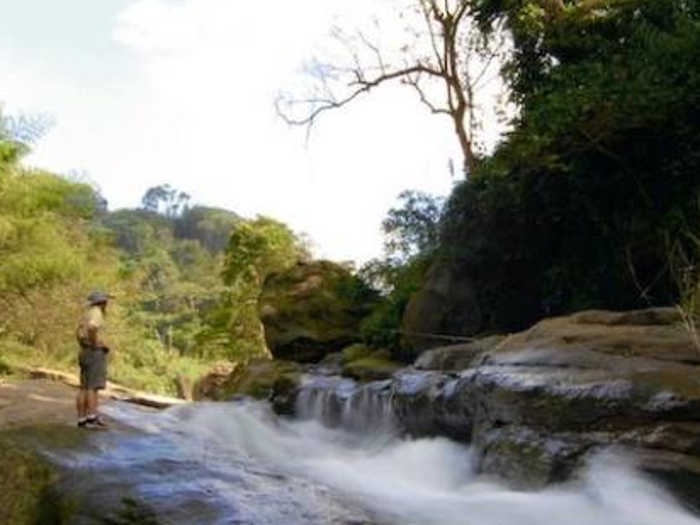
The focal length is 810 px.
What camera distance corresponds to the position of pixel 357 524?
3777 millimetres

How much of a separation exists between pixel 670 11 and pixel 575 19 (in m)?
1.80

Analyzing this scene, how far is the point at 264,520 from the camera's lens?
12.8 ft

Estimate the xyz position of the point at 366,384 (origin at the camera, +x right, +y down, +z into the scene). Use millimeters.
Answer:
(239, 1498, 10037)

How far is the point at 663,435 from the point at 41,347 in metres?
21.0

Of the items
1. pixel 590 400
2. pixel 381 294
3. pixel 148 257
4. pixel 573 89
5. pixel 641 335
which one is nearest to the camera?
pixel 590 400

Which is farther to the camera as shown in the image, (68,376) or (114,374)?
(114,374)

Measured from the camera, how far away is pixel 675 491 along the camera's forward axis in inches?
146

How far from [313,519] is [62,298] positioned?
2017 centimetres

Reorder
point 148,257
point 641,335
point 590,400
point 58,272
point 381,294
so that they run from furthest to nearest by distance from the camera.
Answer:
point 148,257 > point 58,272 > point 381,294 > point 641,335 > point 590,400

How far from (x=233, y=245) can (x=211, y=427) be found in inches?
765

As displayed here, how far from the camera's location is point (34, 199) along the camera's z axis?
21.0m

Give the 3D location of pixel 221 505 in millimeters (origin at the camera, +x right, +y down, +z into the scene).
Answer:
(-615, 1202, 4158)

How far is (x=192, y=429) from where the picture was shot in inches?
405

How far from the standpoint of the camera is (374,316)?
51.4 feet

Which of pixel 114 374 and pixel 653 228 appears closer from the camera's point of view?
pixel 653 228

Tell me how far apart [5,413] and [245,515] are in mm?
7315

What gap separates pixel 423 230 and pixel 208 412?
7.33 m

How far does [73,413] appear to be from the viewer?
33.6ft

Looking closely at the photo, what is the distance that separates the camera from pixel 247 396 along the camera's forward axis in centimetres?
1445

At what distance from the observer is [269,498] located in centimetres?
430

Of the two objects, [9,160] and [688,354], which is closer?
[688,354]

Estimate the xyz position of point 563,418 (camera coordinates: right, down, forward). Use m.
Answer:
(1.29, 0.93, 4.74)
